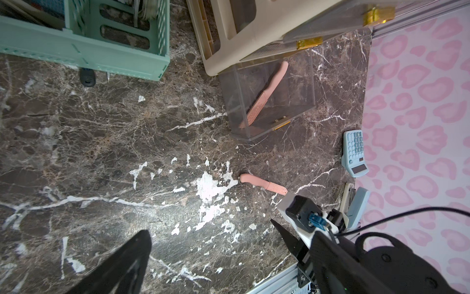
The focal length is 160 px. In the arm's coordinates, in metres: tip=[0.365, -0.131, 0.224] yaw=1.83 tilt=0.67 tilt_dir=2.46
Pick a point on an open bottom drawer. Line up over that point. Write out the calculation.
Open bottom drawer: pixel (279, 124)
Spot straight below the gripper: (161, 168)
Offset right in the image ≈ 0.194 m
Offset up in the image ≈ 0.069 m
Image right, in the arm's axes = (cos(yaw), sin(yaw)) = (cos(1.83), sin(1.83)) = (-0.256, 0.967)
Image up, in the arm's axes = (-sin(yaw), cos(yaw)) = (-0.967, -0.256)
Move = offset right × image right + offset up × image up = 0.194 × (-0.256, 0.967) + 0.069 × (-0.967, -0.256) = (-0.116, 0.170) m
Target = tip + move = (0.365, -0.131) + (-0.116, 0.170) = (0.249, 0.039) m
Distance to move = √((-0.116)² + 0.170²) = 0.206 m
Lined up before moving (within 0.02 m)? 0.206 ≥ 0.02, so no
